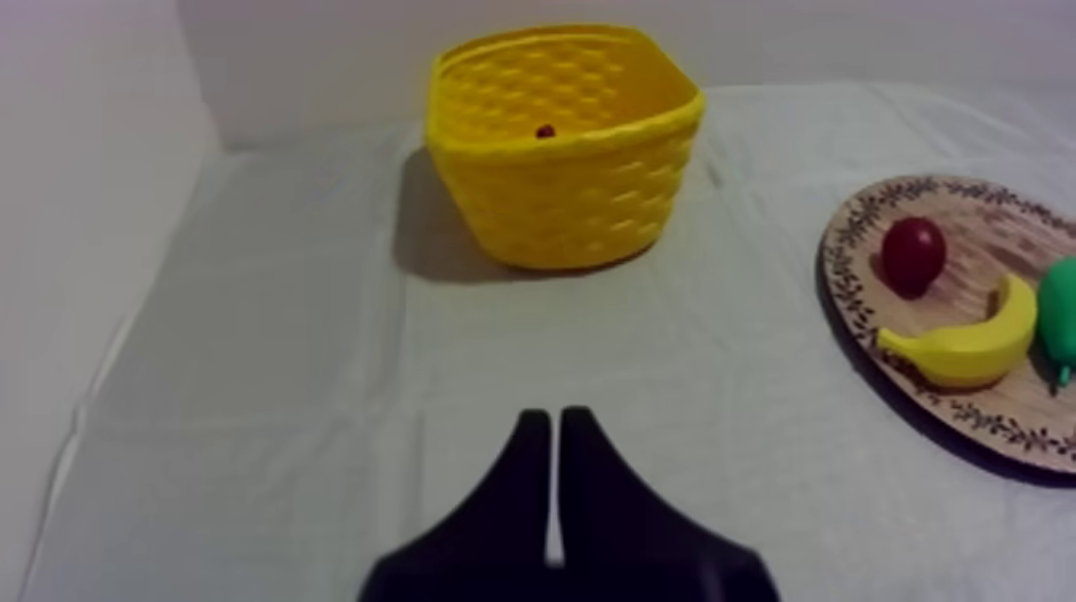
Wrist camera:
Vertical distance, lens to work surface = 11 inches.
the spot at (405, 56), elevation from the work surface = 3 inches.
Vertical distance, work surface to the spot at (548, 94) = 2 inches.
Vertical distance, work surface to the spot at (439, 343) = 0 inches.
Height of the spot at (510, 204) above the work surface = 3 inches.
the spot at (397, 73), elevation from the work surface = 2 inches.
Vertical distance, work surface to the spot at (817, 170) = 0 inches.
